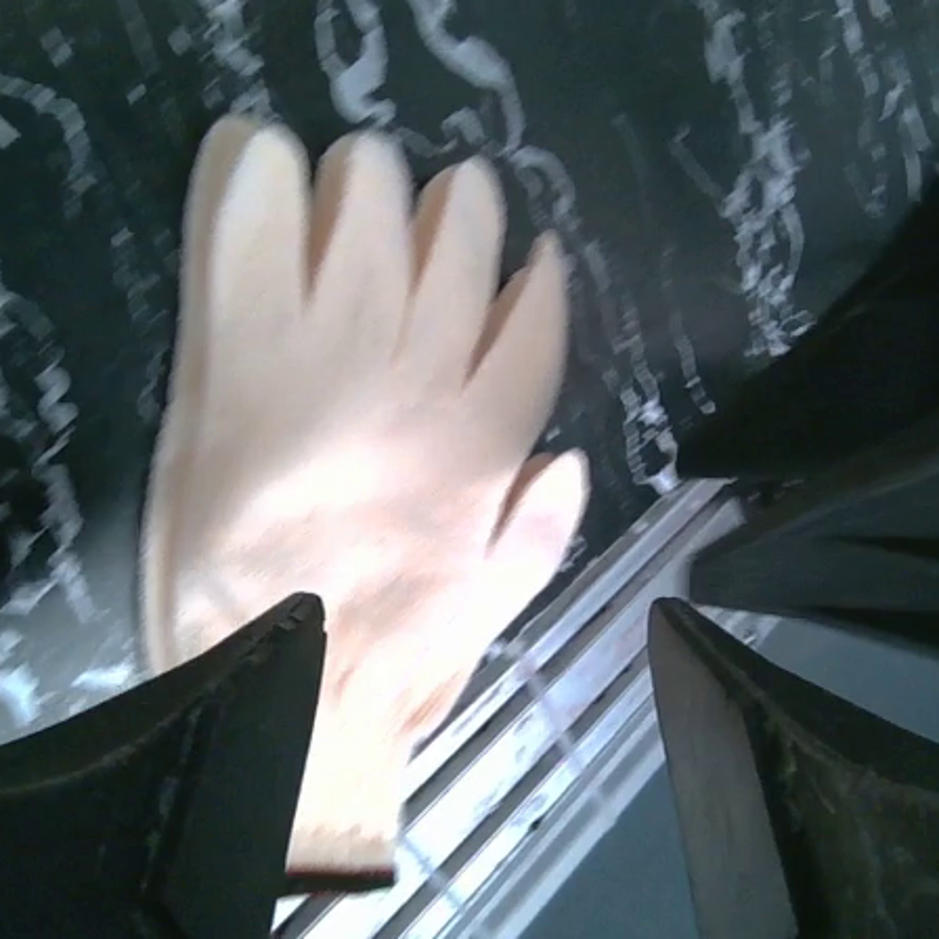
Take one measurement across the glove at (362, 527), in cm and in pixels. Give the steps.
Physical size: about 20.2 cm
Opposite edges: (316, 874), (410, 178)
Size in pixels = sqrt((410 - 316)^2 + (874 - 178)^2) = 702 px
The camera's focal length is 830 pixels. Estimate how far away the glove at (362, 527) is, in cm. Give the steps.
Distance from the camera = focal length * physical size / size in pixels = 830 * 20.2 / 702 = 23.9 cm
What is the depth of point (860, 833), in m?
0.064
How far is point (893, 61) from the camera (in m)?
0.426
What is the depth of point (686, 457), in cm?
24.8
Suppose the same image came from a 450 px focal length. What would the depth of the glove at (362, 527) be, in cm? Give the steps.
Distance from the camera = focal length * physical size / size in pixels = 450 * 20.2 / 702 = 12.9 cm
